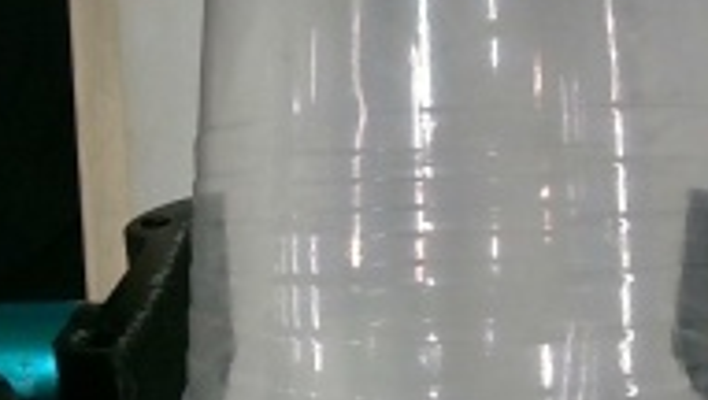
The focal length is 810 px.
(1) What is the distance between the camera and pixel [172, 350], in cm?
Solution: 8.5 cm
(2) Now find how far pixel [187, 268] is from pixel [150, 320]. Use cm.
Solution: 1.3 cm
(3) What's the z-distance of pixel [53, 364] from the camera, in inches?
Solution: 2.9 in
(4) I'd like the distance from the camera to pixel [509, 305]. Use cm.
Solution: 8.1 cm
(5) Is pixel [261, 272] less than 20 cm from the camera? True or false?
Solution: true
